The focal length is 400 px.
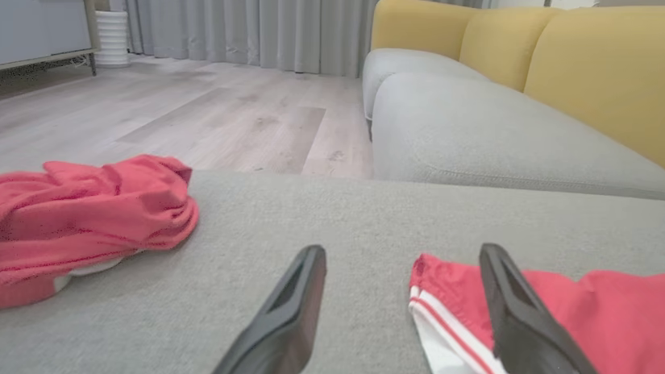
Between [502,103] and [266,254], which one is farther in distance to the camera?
[502,103]

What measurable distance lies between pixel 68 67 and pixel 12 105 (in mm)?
1105

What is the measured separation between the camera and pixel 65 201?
0.852 ft

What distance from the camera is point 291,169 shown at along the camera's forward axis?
4.926ft

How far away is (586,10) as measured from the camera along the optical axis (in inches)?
50.15

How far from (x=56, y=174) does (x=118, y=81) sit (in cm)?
265.6

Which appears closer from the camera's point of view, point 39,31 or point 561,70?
point 561,70

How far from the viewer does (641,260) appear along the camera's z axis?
11.54 inches

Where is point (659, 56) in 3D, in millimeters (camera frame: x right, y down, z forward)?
(761, -315, 828)

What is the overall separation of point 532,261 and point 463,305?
0.109 meters

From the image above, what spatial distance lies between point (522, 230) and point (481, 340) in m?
0.176

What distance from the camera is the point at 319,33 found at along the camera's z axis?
11.918ft

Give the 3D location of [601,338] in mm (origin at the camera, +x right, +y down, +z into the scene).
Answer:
(142, 80, 182)

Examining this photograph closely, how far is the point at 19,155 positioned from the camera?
1480mm

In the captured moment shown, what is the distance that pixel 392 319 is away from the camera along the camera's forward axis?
23.4 cm

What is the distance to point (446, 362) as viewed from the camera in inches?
7.71

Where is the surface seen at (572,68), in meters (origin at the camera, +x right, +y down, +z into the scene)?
(0.787, -0.396, 1.222)

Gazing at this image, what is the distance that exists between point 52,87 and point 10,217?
2.631 m

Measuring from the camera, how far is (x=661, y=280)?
232 mm

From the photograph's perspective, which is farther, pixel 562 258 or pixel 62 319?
pixel 562 258

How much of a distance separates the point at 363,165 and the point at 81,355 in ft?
4.627

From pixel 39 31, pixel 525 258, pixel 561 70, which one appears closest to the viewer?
pixel 525 258

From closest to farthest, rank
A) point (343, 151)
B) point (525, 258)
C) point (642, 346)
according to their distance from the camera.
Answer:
point (642, 346) < point (525, 258) < point (343, 151)
